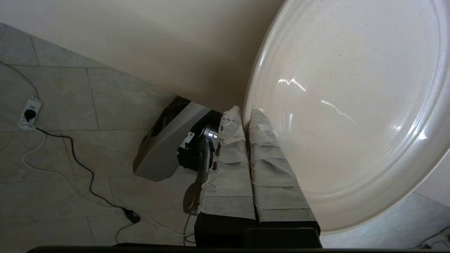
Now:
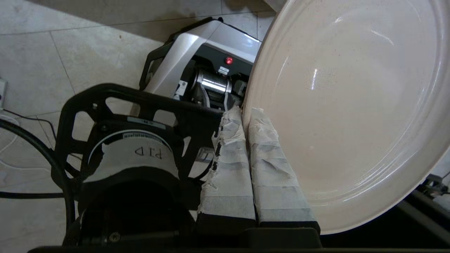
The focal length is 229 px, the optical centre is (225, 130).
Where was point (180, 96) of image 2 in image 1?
[186, 143]
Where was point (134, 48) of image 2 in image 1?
[156, 91]
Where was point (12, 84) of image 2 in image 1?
[47, 104]
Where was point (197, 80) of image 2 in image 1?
[203, 132]
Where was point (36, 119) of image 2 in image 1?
[60, 136]
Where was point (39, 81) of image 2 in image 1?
[69, 105]
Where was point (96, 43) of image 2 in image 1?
[123, 81]
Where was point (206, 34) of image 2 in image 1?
hidden
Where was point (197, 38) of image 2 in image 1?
hidden
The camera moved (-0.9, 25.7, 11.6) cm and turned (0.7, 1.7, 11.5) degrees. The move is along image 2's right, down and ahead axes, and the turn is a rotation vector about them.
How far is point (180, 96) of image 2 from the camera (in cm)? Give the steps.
Match in image 1: (186, 143)
Lens distortion: small
Without the rotation = (186, 143) rotated by (-0.7, -1.7, -11.5) degrees = (183, 154)
Disparity in y = 154 - 96 = 58 px
Pixels from centre = 154 - 130 = 24 px
Depth = (focal length · move down - pixels from centre · move ahead) / disparity = (229 · 25.7 - 24 · 11.6) / 58 = (5885.3 - 278.4) / 58 = 5606.9 / 58 = 96.7 cm
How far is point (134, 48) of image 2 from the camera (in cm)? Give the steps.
Match in image 1: (156, 91)
Lens distortion: small
Without the rotation = (156, 91) rotated by (-0.7, -1.7, -11.5) degrees = (142, 109)
Disparity in y = 109 - 48 = 61 px
Pixels from centre = 109 - 130 = -21 px
Depth = (focal length · move down - pixels from centre · move ahead) / disparity = (229 · 25.7 - (-21) · 11.6) / 61 = (5885.3 - (-243.6)) / 61 = 6128.9 / 61 = 100.5 cm
